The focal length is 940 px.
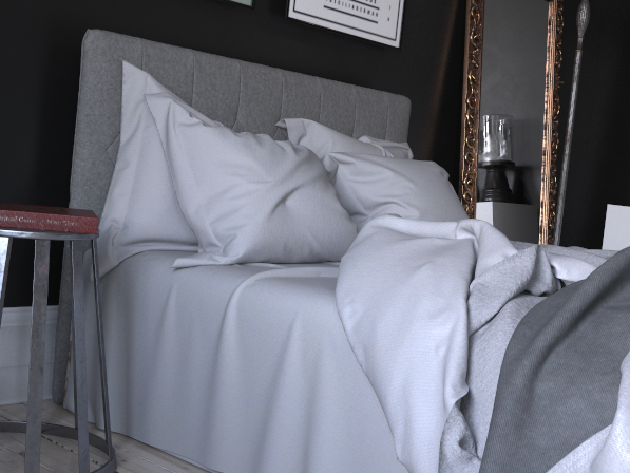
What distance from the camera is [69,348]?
10.7 feet

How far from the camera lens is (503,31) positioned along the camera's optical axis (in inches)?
202

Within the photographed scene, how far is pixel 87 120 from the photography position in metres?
3.22

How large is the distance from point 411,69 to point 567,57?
1.60m

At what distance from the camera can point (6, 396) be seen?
3259mm

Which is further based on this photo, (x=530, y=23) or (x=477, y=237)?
(x=530, y=23)

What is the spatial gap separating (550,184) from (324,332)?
344 cm

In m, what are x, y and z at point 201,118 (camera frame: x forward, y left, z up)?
(3.25, 0.39, 0.41)

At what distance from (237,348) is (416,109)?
2410 millimetres

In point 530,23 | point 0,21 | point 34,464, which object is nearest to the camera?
point 34,464

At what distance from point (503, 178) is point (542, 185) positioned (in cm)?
44

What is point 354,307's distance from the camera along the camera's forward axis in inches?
93.6

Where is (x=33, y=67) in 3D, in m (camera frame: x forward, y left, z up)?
(3.21, 0.94, 0.57)

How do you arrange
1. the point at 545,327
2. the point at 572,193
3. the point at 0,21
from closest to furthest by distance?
the point at 545,327 → the point at 0,21 → the point at 572,193

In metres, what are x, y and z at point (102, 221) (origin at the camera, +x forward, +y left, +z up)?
(3.15, 0.70, 0.05)

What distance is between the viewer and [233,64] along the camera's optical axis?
11.9ft

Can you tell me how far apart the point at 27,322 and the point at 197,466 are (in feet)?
2.97

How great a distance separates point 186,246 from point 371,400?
1.09m

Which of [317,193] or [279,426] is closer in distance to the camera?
[279,426]

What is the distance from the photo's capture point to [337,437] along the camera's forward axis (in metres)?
2.40

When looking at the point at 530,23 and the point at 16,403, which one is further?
the point at 530,23

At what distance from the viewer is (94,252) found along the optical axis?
262 cm

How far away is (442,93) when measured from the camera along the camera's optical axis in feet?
16.1
